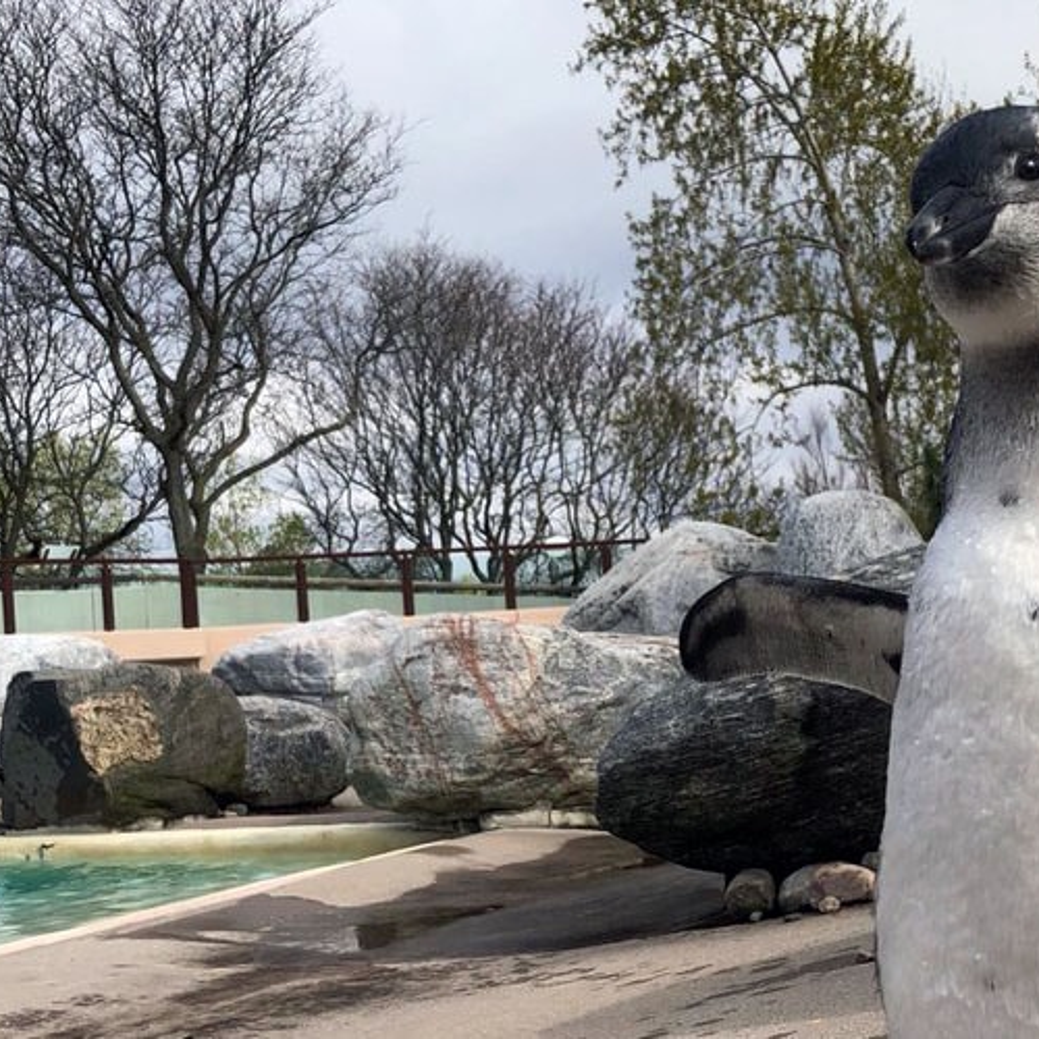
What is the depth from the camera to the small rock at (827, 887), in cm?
598.4
